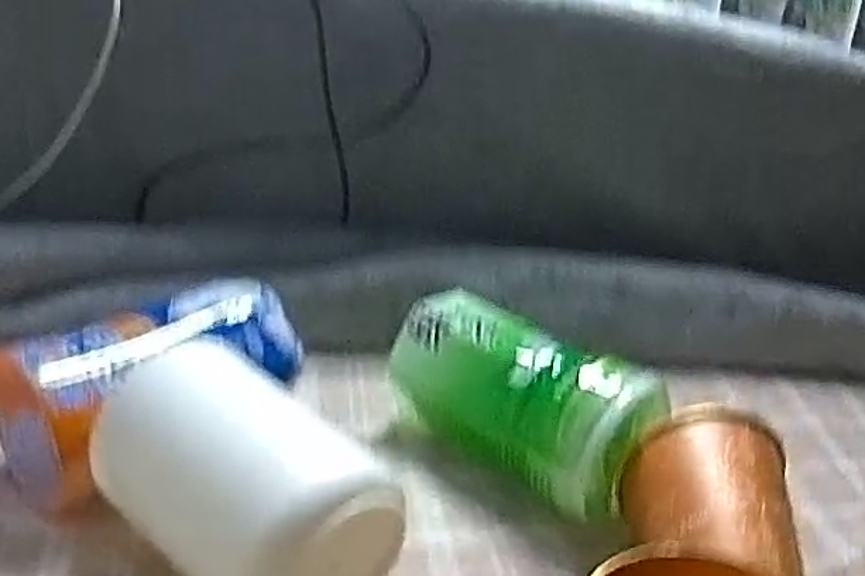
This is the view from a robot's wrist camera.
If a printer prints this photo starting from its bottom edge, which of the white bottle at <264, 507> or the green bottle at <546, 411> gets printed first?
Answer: the white bottle
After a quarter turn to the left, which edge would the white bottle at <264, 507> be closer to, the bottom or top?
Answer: bottom
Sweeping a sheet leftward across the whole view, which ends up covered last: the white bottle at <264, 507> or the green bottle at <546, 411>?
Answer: the white bottle
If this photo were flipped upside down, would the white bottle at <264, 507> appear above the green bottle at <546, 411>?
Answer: yes
